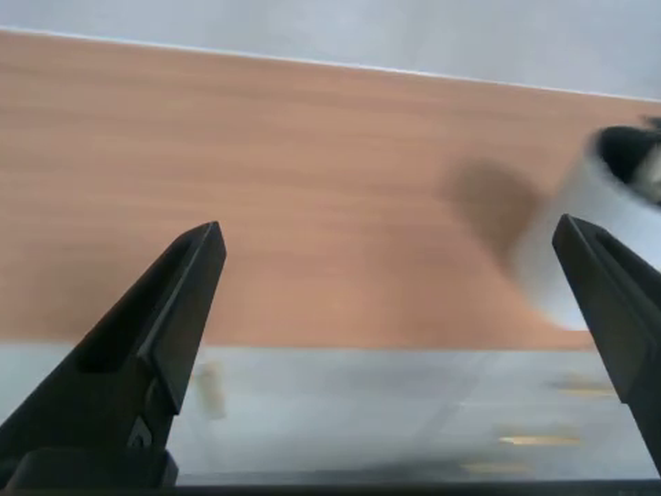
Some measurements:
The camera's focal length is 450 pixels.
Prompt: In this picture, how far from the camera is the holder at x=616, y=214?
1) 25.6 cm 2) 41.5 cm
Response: 2)

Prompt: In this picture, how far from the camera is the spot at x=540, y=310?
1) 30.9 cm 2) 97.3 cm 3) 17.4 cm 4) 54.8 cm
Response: 4)

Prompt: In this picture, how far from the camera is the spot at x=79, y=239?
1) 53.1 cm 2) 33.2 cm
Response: 1)

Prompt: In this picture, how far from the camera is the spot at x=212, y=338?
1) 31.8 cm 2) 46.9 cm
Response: 2)

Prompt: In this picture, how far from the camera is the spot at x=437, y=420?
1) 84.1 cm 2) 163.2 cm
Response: 1)

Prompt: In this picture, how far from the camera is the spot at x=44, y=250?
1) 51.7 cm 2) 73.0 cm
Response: 1)

